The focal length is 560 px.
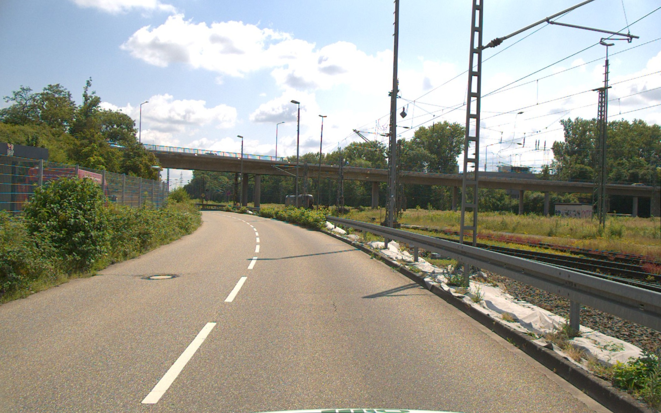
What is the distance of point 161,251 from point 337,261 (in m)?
6.14

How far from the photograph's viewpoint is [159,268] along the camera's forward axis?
12911 millimetres

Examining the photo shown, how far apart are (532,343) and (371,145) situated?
39.7 metres

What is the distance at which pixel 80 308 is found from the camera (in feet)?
26.4

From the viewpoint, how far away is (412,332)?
22.0ft

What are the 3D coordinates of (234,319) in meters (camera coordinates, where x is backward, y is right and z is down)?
(-7.32, -1.33, 1.46)

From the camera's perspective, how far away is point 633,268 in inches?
693

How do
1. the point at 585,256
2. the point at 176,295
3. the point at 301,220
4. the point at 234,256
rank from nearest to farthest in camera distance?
the point at 176,295 → the point at 234,256 → the point at 585,256 → the point at 301,220

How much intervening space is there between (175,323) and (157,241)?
12.9 meters

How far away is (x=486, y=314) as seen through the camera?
24.3 feet

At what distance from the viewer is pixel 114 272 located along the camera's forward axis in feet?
39.6

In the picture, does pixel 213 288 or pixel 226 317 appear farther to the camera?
pixel 213 288

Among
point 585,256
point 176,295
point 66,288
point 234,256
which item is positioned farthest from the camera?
point 585,256

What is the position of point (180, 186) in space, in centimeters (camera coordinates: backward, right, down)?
(-5771, -1612, -162)

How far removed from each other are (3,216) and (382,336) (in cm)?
766

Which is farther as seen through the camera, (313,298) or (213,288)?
(213,288)

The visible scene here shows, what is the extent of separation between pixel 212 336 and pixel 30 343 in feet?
6.25

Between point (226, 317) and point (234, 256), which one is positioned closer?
point (226, 317)

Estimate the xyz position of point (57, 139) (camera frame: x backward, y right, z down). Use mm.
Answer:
(-65039, -32616, -7114)

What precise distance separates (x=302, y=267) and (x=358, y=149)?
30509 mm

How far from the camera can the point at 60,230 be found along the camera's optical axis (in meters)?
11.1

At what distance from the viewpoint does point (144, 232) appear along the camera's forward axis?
54.6ft

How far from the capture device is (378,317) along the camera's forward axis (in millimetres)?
7419
